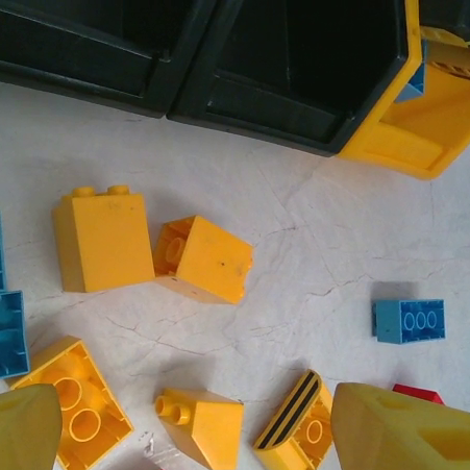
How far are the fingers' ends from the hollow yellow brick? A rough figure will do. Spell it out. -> four inches
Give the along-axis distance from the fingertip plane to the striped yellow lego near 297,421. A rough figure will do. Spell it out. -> four inches
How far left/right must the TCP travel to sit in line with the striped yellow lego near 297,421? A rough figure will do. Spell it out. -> two inches to the right
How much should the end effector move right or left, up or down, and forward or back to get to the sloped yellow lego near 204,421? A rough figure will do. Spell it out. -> zero inches to the right / three inches down / three inches forward
